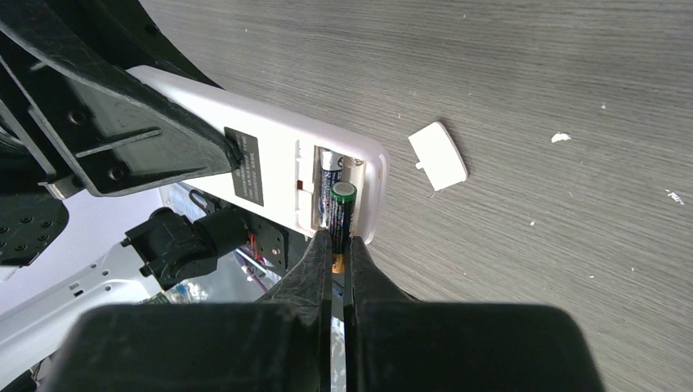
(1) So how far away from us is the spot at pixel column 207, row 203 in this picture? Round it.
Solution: 58 cm.
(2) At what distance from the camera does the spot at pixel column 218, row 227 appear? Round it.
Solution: 48 cm.
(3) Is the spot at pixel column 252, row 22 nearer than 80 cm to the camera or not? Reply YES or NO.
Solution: YES.
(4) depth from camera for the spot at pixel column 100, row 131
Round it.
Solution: 17 cm.
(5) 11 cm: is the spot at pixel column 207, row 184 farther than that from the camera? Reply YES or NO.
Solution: YES.
